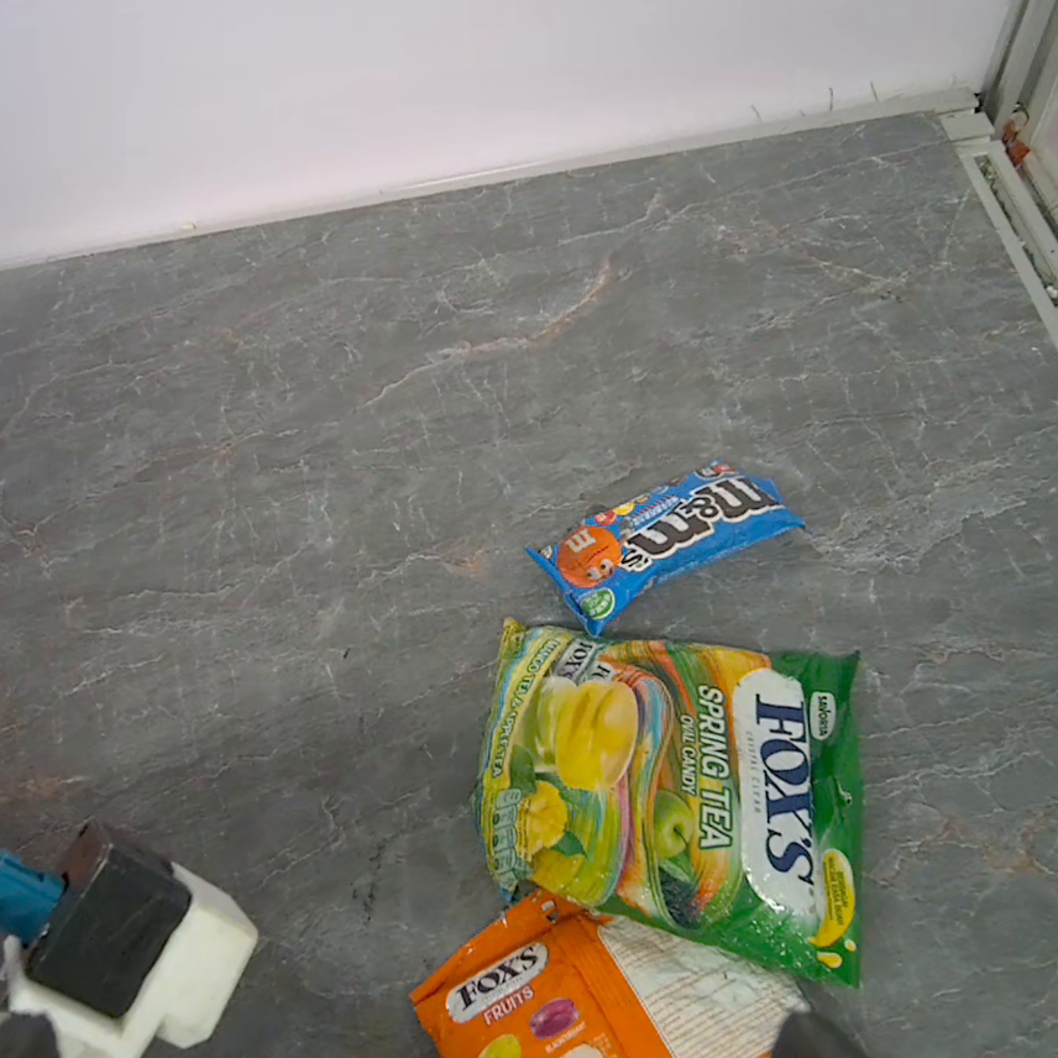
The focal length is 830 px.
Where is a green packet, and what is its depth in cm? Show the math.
Location: (665, 760)
Endpoints: (480, 782), (861, 821)
Size in the image = sqrt((861 - 480)^2 + (821 - 782)^2) = 383 px
Actual size ≈ 14.5 cm
Depth = focal length * actual size / size in the image = 830 * 14.5 / 383 = 31.4 cm
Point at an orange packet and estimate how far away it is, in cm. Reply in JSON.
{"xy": [600, 1028], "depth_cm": 29.4}
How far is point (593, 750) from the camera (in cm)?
33.1
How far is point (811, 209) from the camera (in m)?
0.516
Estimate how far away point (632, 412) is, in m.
0.464
